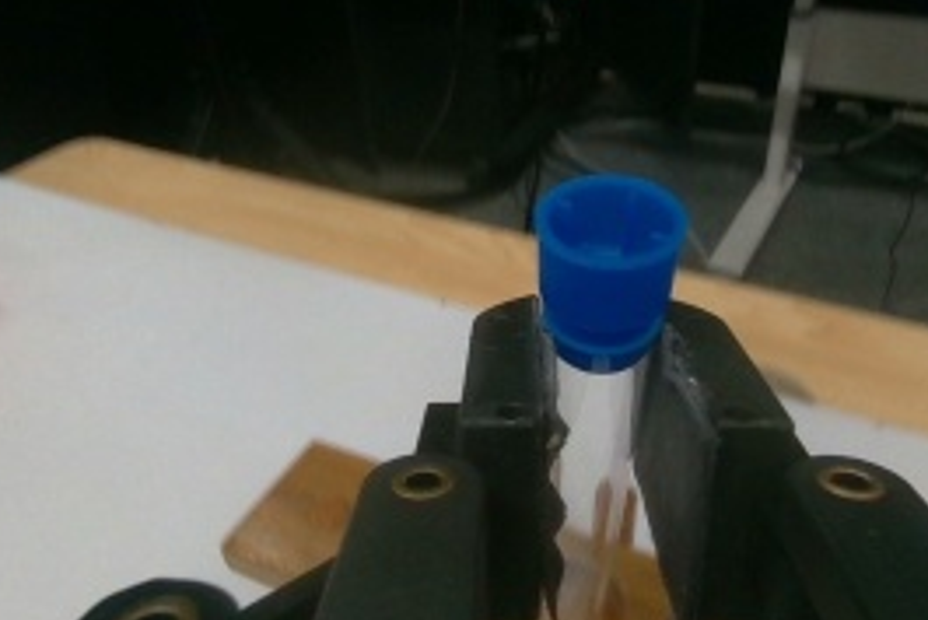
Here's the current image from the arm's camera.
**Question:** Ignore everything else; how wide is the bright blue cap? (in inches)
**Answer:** 0.5 inches

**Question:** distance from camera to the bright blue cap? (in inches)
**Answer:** 3.0 inches

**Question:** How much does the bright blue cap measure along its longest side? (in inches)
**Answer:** 0.8 inches

